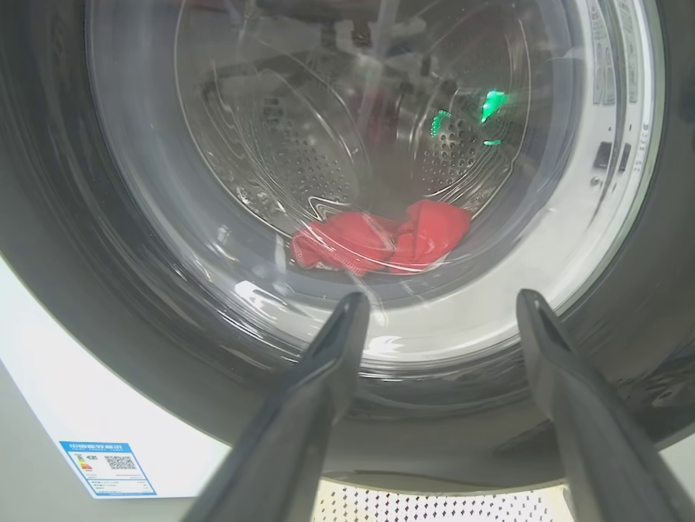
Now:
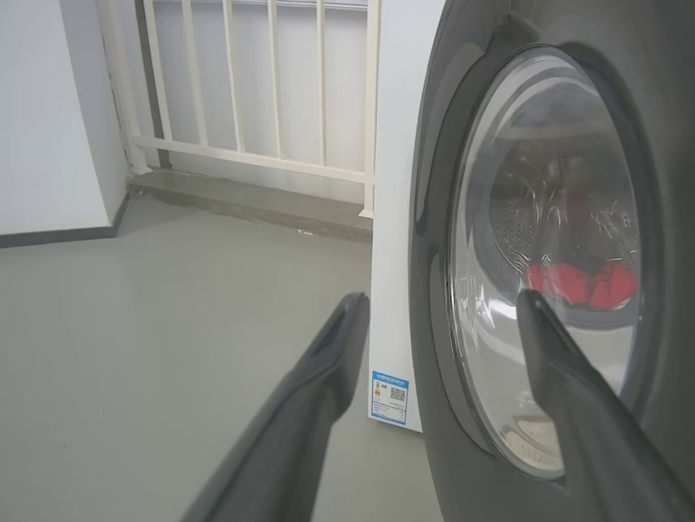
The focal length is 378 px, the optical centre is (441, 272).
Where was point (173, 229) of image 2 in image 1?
out of view
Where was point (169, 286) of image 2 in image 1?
out of view
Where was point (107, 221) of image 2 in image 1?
out of view
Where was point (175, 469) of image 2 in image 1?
out of view
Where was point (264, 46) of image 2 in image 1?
out of view
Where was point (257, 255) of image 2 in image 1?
out of view
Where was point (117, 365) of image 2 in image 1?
out of view
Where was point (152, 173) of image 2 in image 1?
out of view
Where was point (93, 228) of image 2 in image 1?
out of view
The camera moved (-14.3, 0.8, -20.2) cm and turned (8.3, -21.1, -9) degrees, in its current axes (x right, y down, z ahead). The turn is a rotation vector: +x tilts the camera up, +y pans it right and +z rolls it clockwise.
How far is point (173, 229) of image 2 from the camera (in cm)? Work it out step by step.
Same point in image 1: out of view, so can't triangulate
Depth ≈ 144.2 cm
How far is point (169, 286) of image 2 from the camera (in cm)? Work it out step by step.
Same point in image 1: out of view, so can't triangulate
Depth ≈ 109.1 cm
